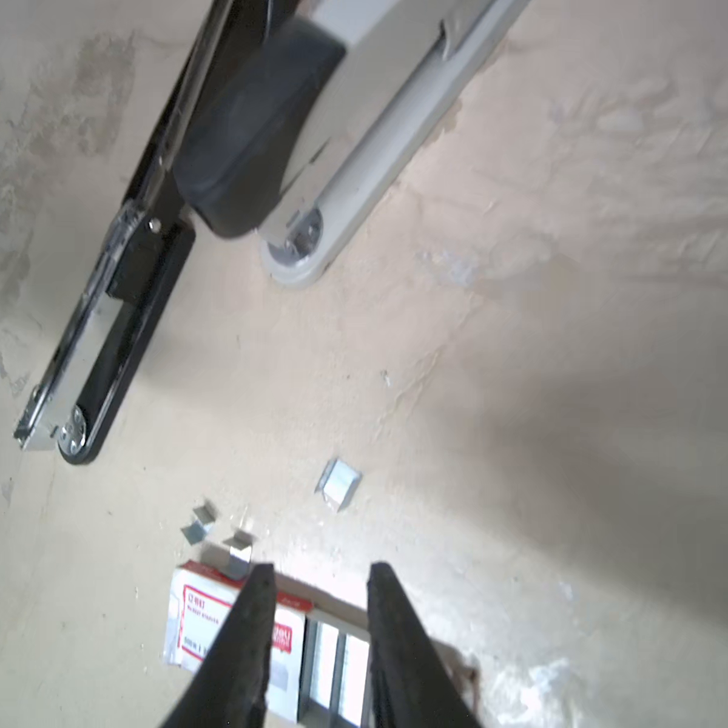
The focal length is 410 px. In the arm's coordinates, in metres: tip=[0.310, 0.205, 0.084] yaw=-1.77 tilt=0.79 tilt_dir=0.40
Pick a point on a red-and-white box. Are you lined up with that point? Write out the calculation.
Red-and-white box: pixel (204, 595)
Spot straight below the gripper: (407, 528)
Offset right in the image ~ -0.089 m
Offset up in the image ~ -0.032 m
Image right, in the arm's axes = (cos(yaw), sin(yaw)) = (cos(-1.77), sin(-1.77)) = (-0.198, -0.980)
Image up, in the arm's axes = (-sin(yaw), cos(yaw)) = (0.980, -0.198)
Move = offset right * image right + offset up * image up = -0.089 * (-0.198, -0.980) + (-0.032) * (0.980, -0.198) = (-0.014, 0.094) m
Target = tip + move = (0.310, 0.205) + (-0.014, 0.094) = (0.296, 0.299) m
Length of the move = sqrt((-0.014)**2 + 0.094**2) = 0.095 m
Lined up (within 0.02 m)? 0.095 >= 0.02, so no
